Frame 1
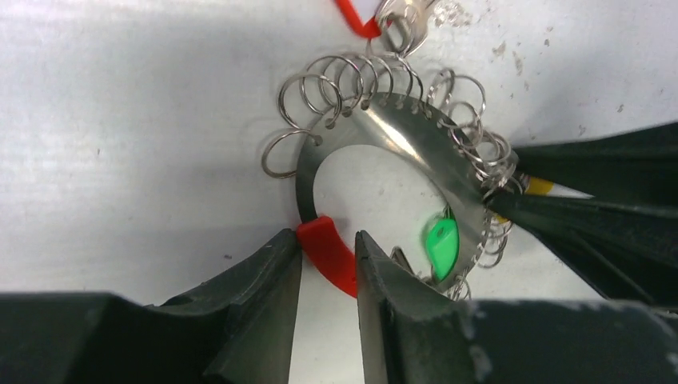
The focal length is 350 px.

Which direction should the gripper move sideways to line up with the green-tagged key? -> Right.
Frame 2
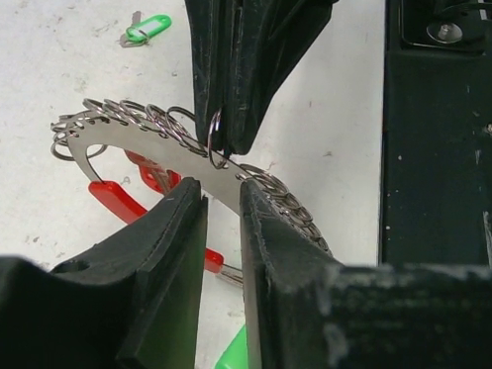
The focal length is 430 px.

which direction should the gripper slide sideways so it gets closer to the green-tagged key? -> Left.
